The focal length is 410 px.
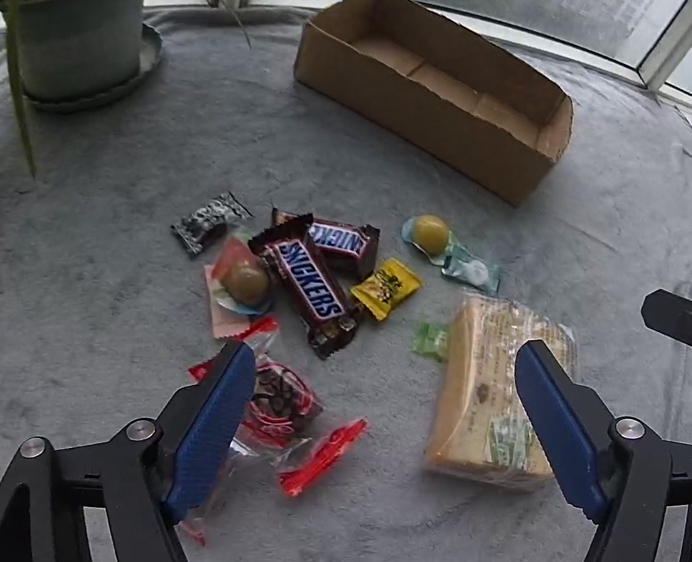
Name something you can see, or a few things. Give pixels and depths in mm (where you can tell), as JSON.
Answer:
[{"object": "round yellow sweet", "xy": [429, 233], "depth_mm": 283}, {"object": "empty cardboard box", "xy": [434, 86]}, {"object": "potted spider plant", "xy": [72, 5], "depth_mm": 192}, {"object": "wrapped sandwich", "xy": [495, 404], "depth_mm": 207}, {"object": "yellow candy", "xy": [385, 287], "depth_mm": 259}]

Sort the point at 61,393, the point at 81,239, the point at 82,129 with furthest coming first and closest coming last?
the point at 82,129
the point at 81,239
the point at 61,393

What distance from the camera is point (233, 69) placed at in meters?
0.347

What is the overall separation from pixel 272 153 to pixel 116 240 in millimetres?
135

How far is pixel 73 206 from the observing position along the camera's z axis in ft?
0.788

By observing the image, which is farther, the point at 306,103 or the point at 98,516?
the point at 306,103

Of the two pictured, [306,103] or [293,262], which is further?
[306,103]

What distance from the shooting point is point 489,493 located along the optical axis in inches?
8.42

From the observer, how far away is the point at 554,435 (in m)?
0.082

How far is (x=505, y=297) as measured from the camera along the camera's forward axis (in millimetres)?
290

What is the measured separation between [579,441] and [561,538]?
0.692 feet

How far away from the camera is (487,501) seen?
8.31 inches

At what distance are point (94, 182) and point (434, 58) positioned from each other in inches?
15.06

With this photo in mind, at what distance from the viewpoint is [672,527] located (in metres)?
0.212

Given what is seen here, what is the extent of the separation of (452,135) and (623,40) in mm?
654

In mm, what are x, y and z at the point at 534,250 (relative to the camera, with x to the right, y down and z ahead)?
(158, -23, 322)

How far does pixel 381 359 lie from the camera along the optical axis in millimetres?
245

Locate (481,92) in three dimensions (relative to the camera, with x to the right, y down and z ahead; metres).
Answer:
(0.155, -0.217, 0.424)
